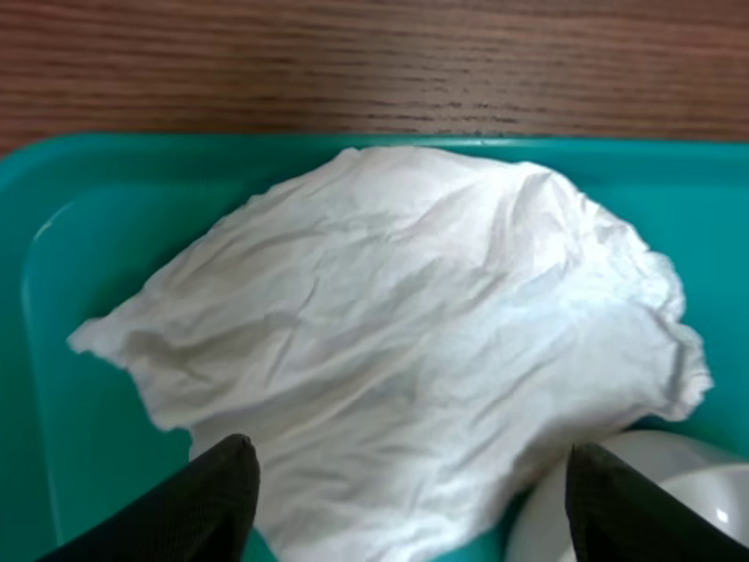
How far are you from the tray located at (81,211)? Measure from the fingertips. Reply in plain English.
The distance from the fingertips to the tray located at (81,211) is 12.6 cm.
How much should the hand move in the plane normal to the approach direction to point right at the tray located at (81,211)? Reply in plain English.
To center the tray located at (81,211) on the tool axis, the gripper moves 9.9 cm left and 2.5 cm up.
